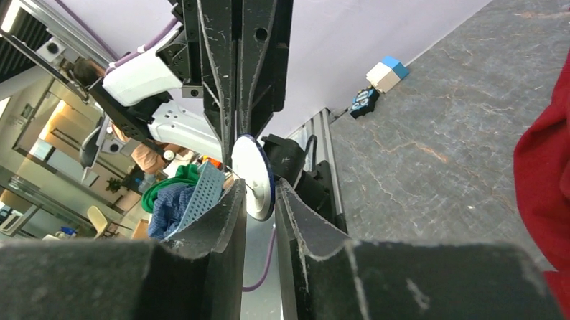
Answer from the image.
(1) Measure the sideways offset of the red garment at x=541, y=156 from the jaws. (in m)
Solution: Around 0.276 meters to the right.
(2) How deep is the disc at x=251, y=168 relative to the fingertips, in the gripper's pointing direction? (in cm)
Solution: 0.6 centimeters from the fingertips.
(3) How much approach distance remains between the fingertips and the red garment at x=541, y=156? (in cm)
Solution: Something like 10.5 centimeters.
